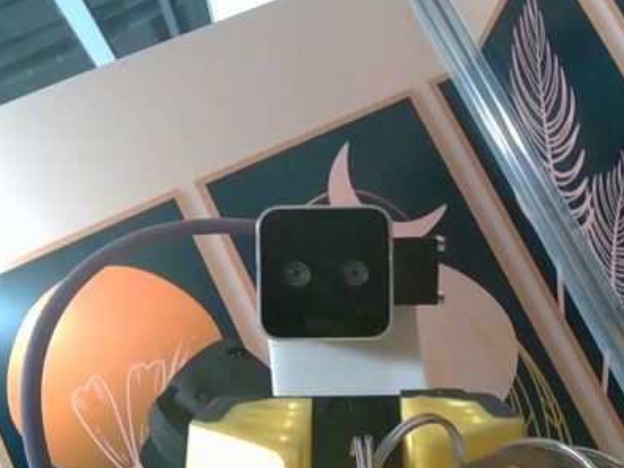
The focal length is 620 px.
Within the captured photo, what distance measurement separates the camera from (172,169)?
0.836 metres

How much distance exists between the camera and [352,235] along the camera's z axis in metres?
0.197

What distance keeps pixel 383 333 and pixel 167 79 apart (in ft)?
2.429

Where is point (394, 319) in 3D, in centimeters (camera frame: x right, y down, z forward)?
(2.7, 2.8, 20.0)

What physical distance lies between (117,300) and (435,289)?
0.664 meters

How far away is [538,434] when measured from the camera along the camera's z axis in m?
0.766

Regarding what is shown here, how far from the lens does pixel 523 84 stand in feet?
2.586

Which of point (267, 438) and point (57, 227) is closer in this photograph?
point (267, 438)

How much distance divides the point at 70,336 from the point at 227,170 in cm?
28.7

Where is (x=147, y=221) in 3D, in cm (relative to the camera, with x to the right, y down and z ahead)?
(-21.0, -1.5, 81.8)

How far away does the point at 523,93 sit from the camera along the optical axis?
796 millimetres

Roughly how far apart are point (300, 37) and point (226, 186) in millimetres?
238

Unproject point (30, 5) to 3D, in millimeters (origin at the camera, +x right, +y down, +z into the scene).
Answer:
(-1189, -965, 2791)

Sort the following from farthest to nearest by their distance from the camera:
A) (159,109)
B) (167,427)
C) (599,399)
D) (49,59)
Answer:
(49,59) > (159,109) > (599,399) > (167,427)

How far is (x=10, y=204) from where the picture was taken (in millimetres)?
815

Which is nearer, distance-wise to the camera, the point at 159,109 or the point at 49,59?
the point at 159,109

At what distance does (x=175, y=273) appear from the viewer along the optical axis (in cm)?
80.5

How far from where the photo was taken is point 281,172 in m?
0.842

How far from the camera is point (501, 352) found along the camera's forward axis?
79.2 cm

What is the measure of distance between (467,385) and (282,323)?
643 mm

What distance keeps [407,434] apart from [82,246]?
2.444 ft

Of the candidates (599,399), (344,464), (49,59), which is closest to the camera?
(344,464)
